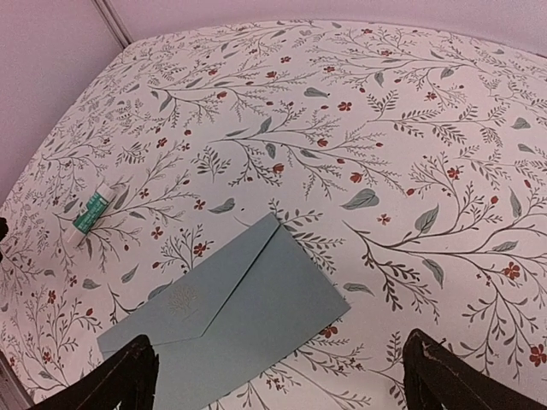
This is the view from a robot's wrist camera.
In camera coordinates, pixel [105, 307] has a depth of 255 mm.
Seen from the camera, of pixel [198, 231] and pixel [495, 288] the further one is pixel [198, 231].
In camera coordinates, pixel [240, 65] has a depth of 413 mm.
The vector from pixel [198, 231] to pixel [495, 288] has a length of 270 mm.
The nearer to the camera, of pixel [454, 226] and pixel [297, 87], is pixel [454, 226].
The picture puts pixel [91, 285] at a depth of 272 mm.
